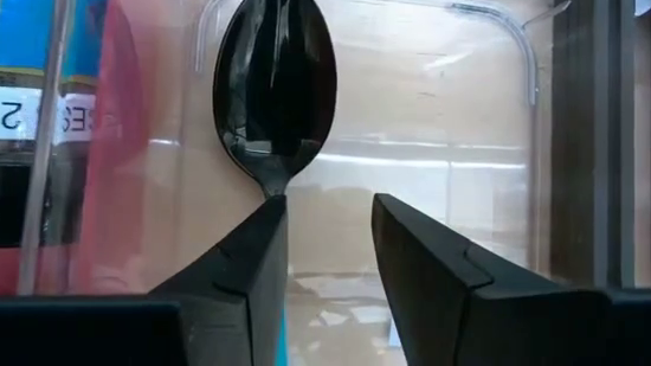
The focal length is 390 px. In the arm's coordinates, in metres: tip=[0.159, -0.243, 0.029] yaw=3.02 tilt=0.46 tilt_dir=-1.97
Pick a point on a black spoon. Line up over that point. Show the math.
Black spoon: pixel (275, 89)
Spot straight below the gripper: (313, 210)
Offset right in the image ~ -0.016 m
Offset up in the image ~ 0.043 m
Image right, in the arm's axes = (cos(yaw), sin(yaw)) = (cos(3.02), sin(3.02)) = (-0.993, 0.121)
Image up, in the arm's axes = (-sin(yaw), cos(yaw)) = (-0.121, -0.993)
Move = offset right * image right + offset up * image up = -0.016 * (-0.993, 0.121) + 0.043 * (-0.121, -0.993) = (0.011, -0.045) m
Target = tip + move = (0.159, -0.243) + (0.011, -0.045) = (0.170, -0.288) m
Length of the move = sqrt(0.011**2 + (-0.045)**2) = 0.046 m
Lined up already (within 0.02 m)? 0.046 >= 0.02, so no
